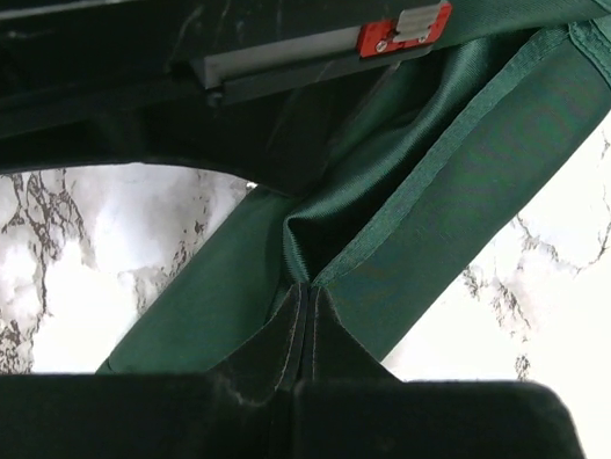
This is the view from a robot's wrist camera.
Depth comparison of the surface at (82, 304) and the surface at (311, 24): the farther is the surface at (82, 304).
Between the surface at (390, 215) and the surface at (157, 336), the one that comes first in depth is the surface at (390, 215).
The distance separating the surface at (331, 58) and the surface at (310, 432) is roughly 2.6 in.
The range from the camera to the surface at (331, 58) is 3.1 in.
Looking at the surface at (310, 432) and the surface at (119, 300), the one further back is the surface at (119, 300).
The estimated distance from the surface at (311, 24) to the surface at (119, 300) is 6.0 in.
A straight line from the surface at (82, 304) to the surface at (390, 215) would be 5.0 in long.
